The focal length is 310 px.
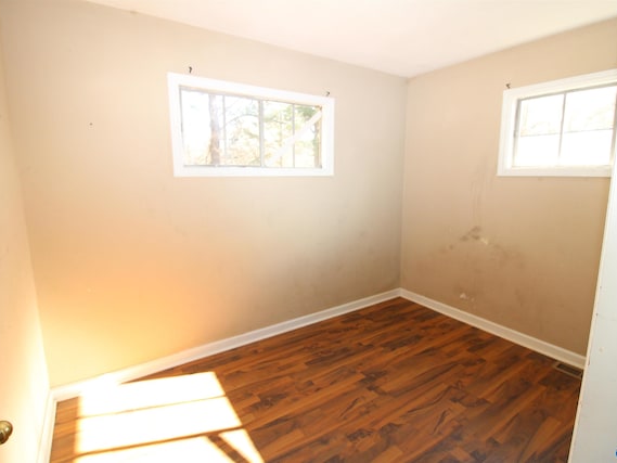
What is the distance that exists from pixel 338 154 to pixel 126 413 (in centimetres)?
251

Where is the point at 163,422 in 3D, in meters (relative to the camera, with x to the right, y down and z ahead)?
(-0.84, 1.10, 1.82)

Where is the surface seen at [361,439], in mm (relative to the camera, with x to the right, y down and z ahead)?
(286, 1116, 1676)

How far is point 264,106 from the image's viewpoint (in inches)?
101

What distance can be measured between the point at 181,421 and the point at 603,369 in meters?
1.96

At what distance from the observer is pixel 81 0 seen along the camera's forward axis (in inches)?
72.1

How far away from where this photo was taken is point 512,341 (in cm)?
266

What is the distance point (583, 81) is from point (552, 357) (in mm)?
2024

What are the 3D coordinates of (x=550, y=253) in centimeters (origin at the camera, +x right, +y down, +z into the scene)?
(187, 17, 240)

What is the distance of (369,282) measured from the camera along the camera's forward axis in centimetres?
340

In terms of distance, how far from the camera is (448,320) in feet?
10.0

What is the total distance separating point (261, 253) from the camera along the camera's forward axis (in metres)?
2.66

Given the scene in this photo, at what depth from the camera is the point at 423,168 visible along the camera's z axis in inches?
128

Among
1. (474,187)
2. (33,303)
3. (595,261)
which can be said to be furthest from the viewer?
(474,187)

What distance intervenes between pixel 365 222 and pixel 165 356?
215 cm

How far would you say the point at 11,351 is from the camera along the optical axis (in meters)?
1.29

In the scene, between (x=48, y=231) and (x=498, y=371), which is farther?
(x=498, y=371)

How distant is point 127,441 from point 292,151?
2.28 metres

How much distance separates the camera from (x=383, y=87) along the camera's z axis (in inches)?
123

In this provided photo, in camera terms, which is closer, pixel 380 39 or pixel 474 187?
pixel 380 39

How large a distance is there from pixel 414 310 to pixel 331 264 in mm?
1052

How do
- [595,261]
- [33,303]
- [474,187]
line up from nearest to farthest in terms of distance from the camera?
[33,303] → [595,261] → [474,187]

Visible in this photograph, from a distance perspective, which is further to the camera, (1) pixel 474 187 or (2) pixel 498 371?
(1) pixel 474 187
